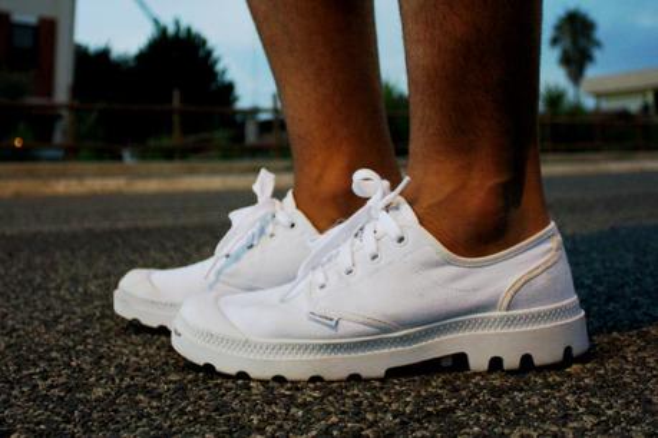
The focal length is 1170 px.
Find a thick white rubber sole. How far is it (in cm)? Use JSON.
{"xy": [396, 347], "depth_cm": 80.5}
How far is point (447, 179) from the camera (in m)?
0.815
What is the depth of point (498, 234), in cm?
81.6
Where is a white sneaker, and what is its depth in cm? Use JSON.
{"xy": [393, 308], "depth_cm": 80.5}
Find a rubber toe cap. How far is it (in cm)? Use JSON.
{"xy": [208, 317], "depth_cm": 83.5}
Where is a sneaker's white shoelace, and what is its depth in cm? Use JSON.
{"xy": [353, 231], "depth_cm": 84.3}
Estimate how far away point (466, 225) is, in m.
0.809
